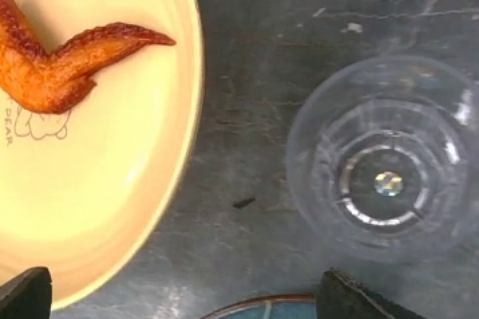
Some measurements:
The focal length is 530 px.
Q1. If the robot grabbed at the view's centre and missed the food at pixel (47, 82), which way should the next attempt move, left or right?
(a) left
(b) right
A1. (a)

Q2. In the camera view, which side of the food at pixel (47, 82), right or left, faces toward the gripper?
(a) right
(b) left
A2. (a)

